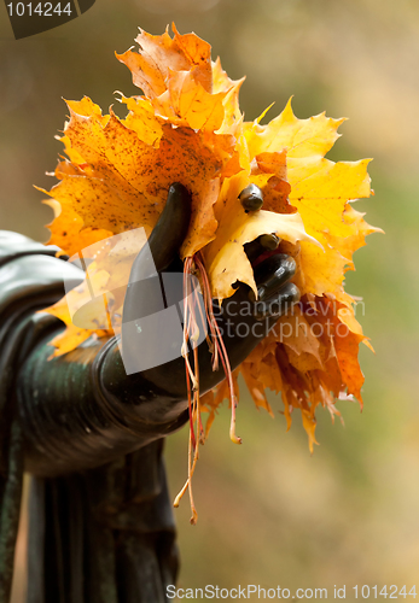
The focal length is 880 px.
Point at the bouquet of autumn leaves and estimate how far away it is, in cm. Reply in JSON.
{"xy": [220, 227], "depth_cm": 60.9}
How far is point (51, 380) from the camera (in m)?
0.798
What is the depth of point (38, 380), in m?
0.817
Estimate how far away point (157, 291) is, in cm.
62.5
